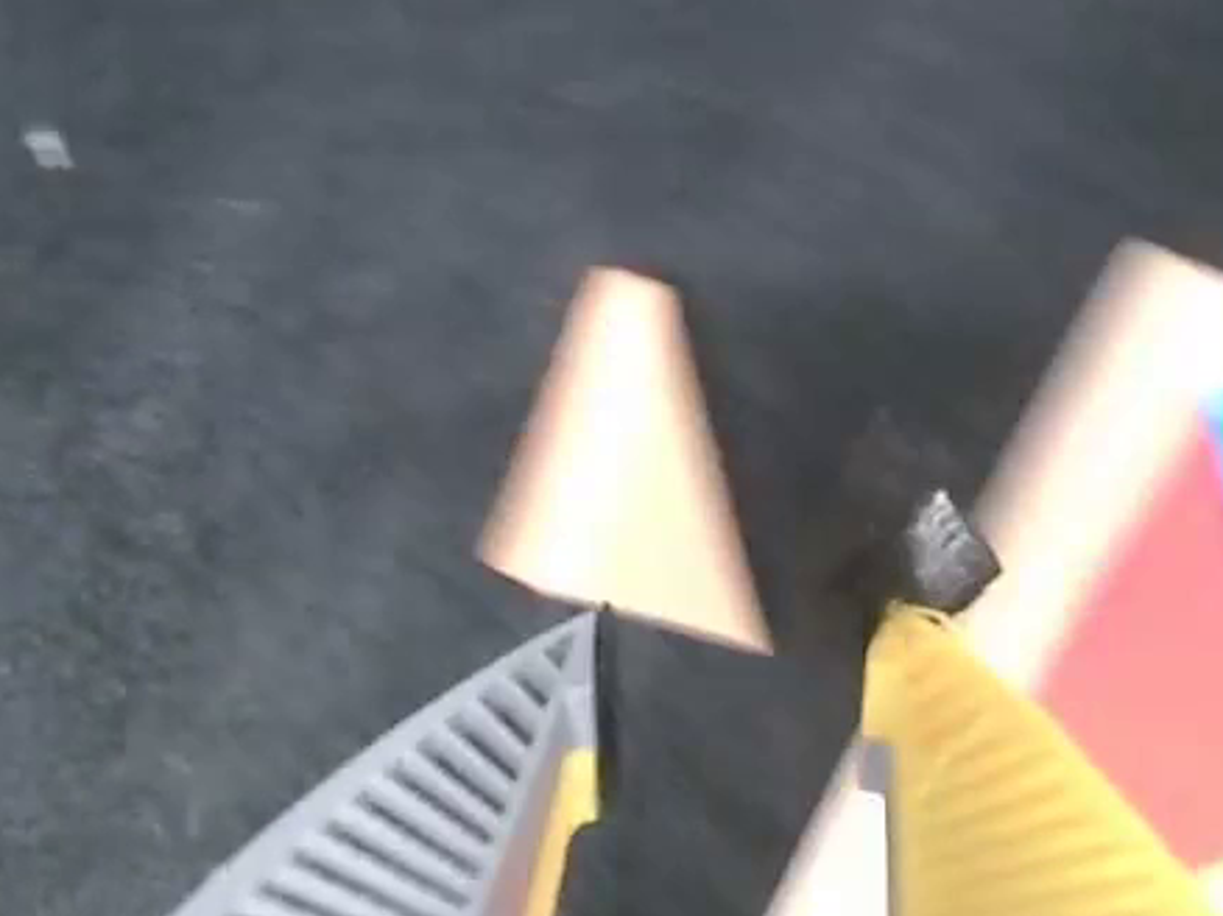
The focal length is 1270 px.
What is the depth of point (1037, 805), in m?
0.101
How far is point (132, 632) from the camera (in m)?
0.154
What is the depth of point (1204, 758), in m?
0.160
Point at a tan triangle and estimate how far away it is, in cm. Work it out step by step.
Position in the image: (615, 518)
Edges: (620, 608), (690, 355)
Size in pixels = √((690 − 620)² + (608 − 355)²) = 263 px
Real size ≈ 3.3 cm
Depth = focal length × real size / size in pixels = 1270 × 3.3 / 263 = 15.9 cm
